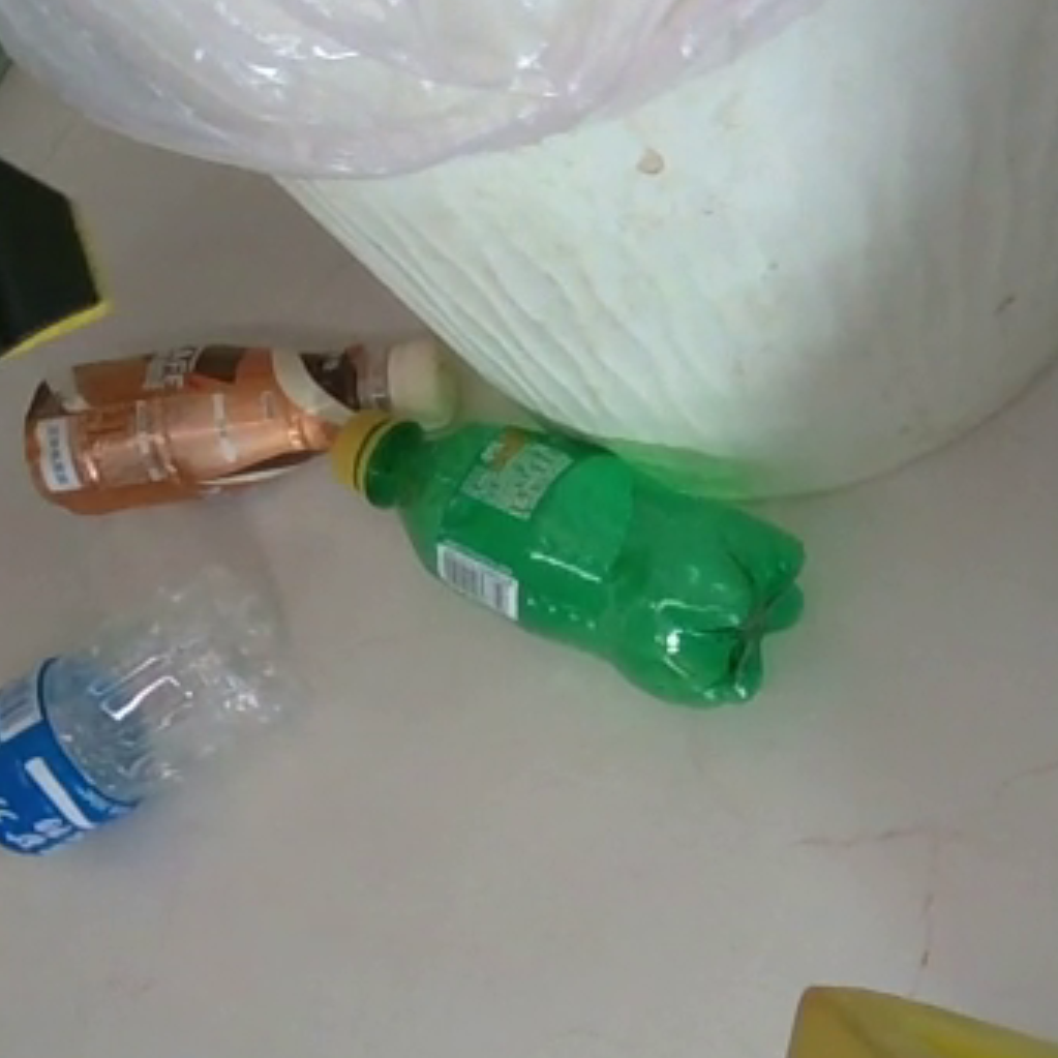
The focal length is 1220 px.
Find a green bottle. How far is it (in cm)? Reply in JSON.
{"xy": [538, 529], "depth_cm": 35.9}
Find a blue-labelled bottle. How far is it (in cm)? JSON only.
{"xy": [69, 746], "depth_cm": 42.3}
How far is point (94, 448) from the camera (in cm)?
45.4
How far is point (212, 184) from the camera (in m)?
0.554
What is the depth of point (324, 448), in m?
0.443
